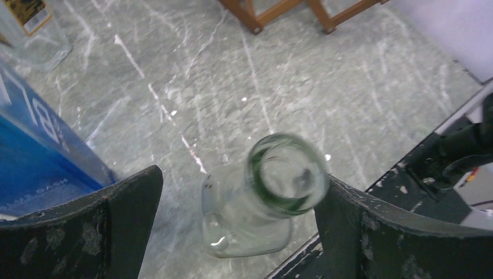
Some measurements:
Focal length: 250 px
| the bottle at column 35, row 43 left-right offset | Left 10.8 in |
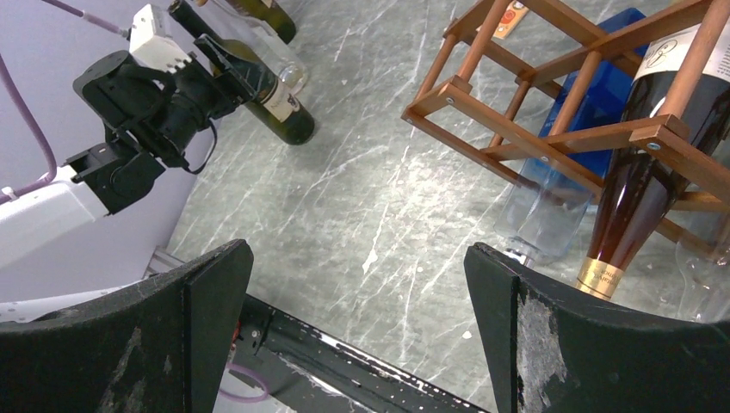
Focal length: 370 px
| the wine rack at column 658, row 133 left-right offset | Right 7.2 in |
